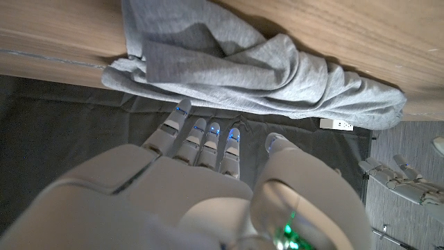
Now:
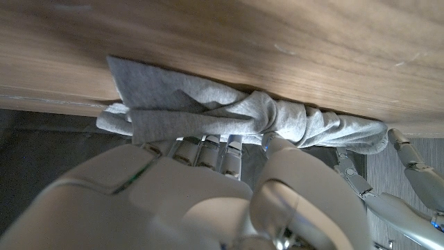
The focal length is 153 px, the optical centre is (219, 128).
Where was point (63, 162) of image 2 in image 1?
[68, 132]
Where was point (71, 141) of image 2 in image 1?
[74, 111]
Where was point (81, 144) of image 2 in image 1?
[85, 115]
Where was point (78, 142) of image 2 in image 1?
[82, 113]
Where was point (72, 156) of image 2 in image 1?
[76, 127]
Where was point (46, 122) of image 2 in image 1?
[49, 91]
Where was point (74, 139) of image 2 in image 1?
[78, 110]
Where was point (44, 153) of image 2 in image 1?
[49, 123]
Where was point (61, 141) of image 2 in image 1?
[65, 111]
